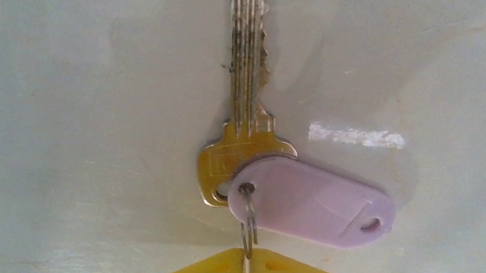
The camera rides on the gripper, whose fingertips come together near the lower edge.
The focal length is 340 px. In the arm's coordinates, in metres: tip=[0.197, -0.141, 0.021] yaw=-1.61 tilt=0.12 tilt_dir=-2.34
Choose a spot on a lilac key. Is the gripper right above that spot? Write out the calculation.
Lilac key: pixel (302, 201)
Where the gripper would land: (245, 245)
Gap right in the picture ≈ 0.015 m
Gap up in the picture ≈ 0.018 m
Picture right, in the arm's axes = (cos(yaw), sin(yaw)) = (cos(-1.61), sin(-1.61)) = (-0.039, -0.999)
Picture up, in the arm's axes = (-sin(yaw), cos(yaw)) = (0.999, -0.039)
Move = gap right × picture right + gap up × picture up = 0.015 × (-0.039, -0.999) + 0.018 × (0.999, -0.039) = (0.017, -0.016) m
Target = tip + move = (0.197, -0.141) + (0.017, -0.016) = (0.214, -0.157) m
Length of the move = √(0.017² + (-0.016)²) = 0.023 m
Lined up (within 0.02 m)? 0.023 ≥ 0.02, so no
